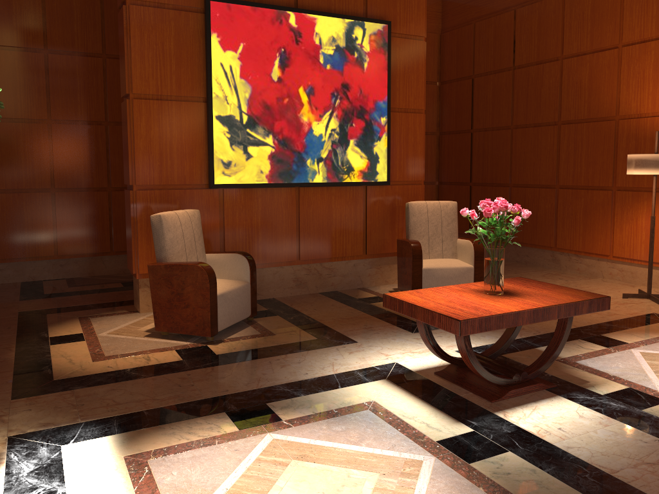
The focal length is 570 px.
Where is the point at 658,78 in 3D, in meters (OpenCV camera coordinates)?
(3.47, -1.53, 6.02)

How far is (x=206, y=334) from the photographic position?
4.31m

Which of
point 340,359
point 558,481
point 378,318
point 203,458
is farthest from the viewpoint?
point 378,318

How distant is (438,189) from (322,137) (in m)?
4.06

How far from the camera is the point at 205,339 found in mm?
4384

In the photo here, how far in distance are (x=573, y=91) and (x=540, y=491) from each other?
18.9 feet

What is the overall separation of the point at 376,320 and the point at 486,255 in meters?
1.70

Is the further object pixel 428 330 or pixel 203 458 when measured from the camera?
pixel 428 330

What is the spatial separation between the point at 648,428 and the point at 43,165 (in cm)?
646

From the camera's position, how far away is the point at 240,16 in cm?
530

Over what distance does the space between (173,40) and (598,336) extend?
435 centimetres

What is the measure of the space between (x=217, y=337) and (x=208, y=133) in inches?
75.5

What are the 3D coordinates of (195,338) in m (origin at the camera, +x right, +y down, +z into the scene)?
(-1.04, 0.89, 4.42)

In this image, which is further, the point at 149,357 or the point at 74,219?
the point at 74,219

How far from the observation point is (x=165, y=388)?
342 cm

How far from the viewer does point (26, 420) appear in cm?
299

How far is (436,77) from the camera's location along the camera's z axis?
30.0ft

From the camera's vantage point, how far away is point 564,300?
335 cm

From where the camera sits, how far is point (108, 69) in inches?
271

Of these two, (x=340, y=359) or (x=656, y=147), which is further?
(x=656, y=147)

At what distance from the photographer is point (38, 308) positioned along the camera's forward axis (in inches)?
213

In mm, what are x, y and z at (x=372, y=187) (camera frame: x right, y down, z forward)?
(472, -399, 6199)

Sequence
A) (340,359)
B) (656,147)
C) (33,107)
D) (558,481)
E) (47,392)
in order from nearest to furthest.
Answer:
(558,481)
(47,392)
(340,359)
(656,147)
(33,107)
